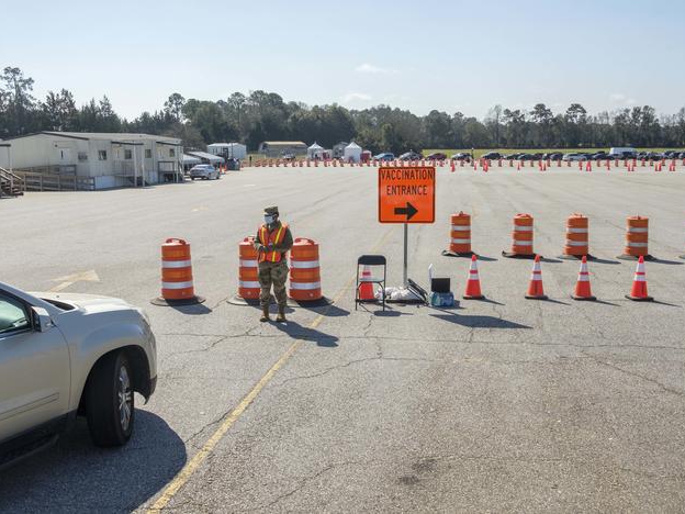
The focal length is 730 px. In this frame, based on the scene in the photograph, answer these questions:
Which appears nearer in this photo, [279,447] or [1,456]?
[1,456]

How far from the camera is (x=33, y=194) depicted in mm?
42609

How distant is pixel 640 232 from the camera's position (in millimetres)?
16426

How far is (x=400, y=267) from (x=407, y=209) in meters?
3.70

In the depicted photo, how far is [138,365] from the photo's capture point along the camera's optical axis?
6261 mm

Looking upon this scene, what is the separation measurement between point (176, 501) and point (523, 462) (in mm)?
2622

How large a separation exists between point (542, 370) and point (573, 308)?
360 cm

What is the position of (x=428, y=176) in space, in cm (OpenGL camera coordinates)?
(138, 129, -1170)

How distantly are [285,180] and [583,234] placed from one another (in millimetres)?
41177

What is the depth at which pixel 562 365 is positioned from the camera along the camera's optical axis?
8332 mm

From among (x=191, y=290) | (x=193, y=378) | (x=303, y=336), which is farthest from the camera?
(x=191, y=290)

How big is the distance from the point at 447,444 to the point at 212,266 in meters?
10.5

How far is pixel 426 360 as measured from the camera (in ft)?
27.9

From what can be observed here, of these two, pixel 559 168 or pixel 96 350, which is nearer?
pixel 96 350

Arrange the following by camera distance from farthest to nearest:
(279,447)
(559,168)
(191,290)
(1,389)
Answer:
(559,168), (191,290), (279,447), (1,389)

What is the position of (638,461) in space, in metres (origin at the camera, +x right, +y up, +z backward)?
(2.30, -1.59, -5.70)

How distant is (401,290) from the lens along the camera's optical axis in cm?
1197

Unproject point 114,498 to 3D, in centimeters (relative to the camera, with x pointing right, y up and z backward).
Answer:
(-158, -167, -501)

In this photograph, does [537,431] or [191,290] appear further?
[191,290]

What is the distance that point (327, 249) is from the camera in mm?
18356

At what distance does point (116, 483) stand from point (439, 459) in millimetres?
2430

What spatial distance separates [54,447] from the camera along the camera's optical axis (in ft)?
19.2

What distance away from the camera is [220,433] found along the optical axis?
20.4ft
